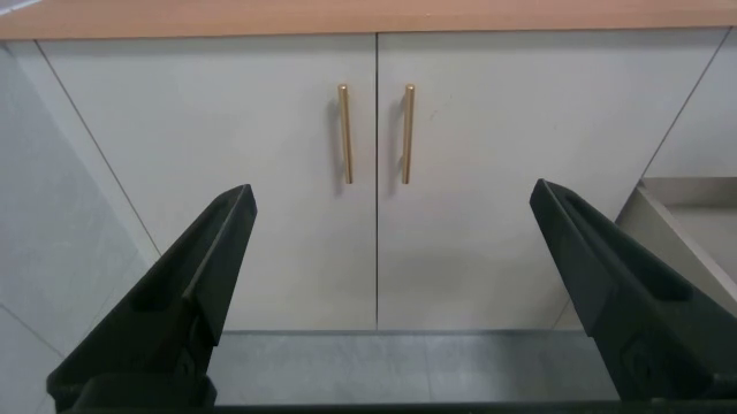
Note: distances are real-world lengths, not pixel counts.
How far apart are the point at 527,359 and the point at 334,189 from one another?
0.637m

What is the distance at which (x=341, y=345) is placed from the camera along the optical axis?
0.871m

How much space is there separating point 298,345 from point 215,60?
0.660 metres

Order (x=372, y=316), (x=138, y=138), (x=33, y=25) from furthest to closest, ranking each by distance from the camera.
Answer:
1. (x=372, y=316)
2. (x=138, y=138)
3. (x=33, y=25)

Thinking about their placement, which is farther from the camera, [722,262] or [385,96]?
[722,262]

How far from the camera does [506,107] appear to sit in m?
0.445

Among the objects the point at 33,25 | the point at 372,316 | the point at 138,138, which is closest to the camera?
the point at 33,25

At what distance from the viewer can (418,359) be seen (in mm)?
850

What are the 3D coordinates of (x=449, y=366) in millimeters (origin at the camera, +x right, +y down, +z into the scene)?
(185, 353, 842)

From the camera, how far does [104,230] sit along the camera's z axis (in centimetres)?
57.2

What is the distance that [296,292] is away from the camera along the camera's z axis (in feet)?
2.406

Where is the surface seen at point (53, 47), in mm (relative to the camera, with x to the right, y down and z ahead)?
(-350, -180, 415)

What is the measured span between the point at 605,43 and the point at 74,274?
71.8 centimetres

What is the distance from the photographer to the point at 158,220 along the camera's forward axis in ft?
2.015

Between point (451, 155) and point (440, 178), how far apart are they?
40mm

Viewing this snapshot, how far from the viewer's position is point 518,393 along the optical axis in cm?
80.9

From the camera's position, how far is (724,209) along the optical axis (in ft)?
2.092

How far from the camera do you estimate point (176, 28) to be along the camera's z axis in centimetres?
39.4

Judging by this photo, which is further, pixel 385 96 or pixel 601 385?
pixel 601 385

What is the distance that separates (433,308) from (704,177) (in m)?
0.489

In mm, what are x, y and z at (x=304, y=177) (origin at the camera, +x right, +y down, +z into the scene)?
(-90, -46, 540)

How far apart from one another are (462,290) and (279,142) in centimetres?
43.4

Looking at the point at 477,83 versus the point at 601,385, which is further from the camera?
the point at 601,385
